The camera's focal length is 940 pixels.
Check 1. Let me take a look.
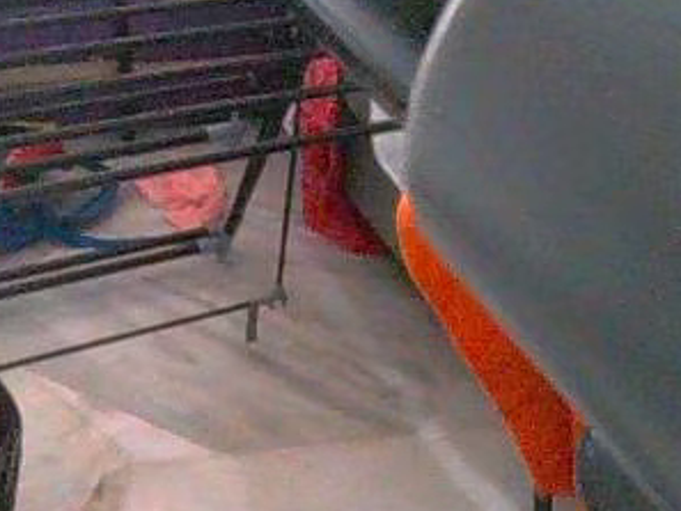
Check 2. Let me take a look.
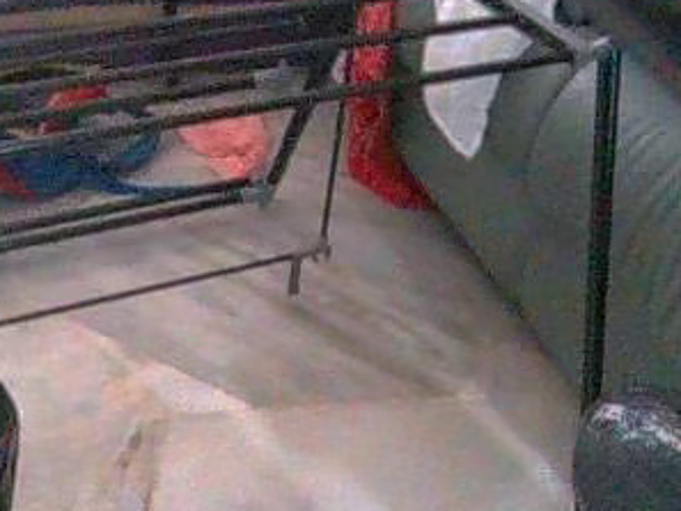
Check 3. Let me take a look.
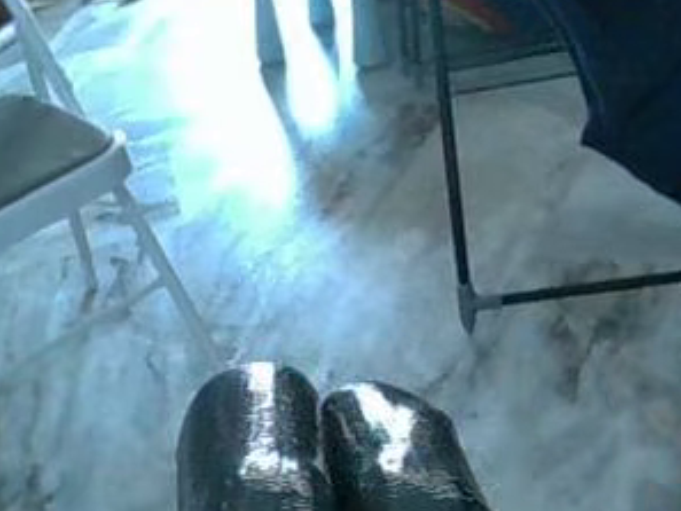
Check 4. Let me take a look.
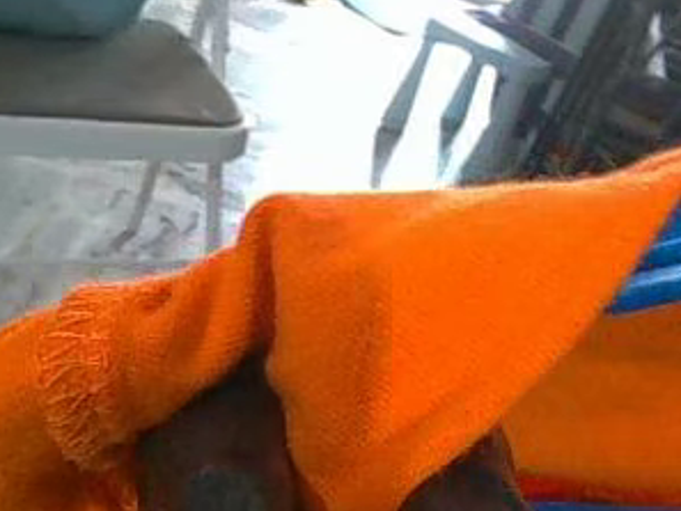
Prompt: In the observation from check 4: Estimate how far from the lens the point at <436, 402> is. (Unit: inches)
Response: About 3 inches.

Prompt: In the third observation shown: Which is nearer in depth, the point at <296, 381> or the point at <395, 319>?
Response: The point at <296, 381>.

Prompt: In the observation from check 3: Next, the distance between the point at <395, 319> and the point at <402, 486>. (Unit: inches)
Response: About 51 inches.

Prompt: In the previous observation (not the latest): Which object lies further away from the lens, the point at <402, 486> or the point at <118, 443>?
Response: The point at <118, 443>.

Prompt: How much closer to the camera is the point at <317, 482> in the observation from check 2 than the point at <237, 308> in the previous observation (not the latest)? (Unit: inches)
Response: 17 inches.

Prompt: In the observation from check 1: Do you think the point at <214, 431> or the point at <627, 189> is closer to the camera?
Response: The point at <627, 189>.

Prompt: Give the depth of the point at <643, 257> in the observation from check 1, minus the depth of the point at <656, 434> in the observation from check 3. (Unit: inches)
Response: -42 inches.

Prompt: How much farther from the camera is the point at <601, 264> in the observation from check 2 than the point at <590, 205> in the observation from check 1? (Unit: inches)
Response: 30 inches.

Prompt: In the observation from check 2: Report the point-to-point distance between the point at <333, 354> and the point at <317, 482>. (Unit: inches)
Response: About 8 inches.

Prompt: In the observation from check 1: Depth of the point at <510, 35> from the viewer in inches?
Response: About 2 inches.

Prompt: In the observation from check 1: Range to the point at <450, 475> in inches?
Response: About 43 inches.

